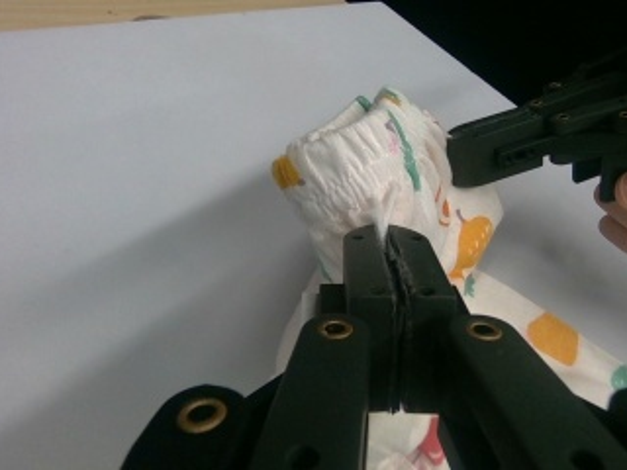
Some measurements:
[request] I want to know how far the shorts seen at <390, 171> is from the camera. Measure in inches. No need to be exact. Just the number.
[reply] 5
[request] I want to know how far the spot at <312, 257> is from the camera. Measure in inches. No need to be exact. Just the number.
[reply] 8
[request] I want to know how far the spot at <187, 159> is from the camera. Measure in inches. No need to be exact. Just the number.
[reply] 8
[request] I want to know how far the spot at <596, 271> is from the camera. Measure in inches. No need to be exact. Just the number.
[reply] 11
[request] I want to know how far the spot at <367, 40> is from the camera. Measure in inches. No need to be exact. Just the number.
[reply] 15
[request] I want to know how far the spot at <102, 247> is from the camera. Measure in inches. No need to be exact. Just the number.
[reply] 6
